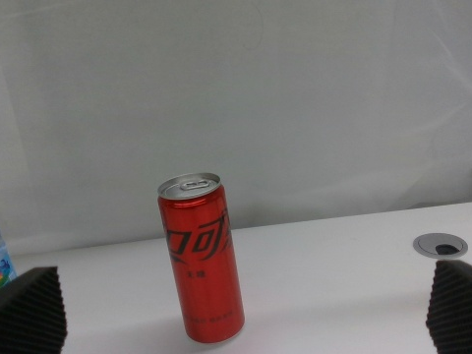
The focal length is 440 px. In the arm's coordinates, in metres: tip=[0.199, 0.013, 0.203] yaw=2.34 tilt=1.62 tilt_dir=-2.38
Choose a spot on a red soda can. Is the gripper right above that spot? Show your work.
Red soda can: at (202, 262)
Going straight down, the gripper lands: below the picture
Error right in the picture ≈ -0.042 m
Error up in the picture ≈ 0.221 m
Picture right, in the arm's axes = (cos(yaw), sin(yaw)) = (cos(2.34), sin(2.34)) = (-0.696, 0.718)
Picture up, in the arm's axes = (-sin(yaw), cos(yaw)) = (-0.718, -0.696)
Move = error right * picture right + error up * picture up = -0.042 * (-0.696, 0.718) + 0.221 * (-0.718, -0.696) = (-0.129, -0.184) m
Goal = tip + move = (0.199, 0.013) + (-0.129, -0.184) = (0.070, -0.171) m
Length of the move = sqrt((-0.129)^2 + (-0.184)^2) = 0.225 m
Lined up (within 0.02 m)? 0.225 >= 0.02, so no
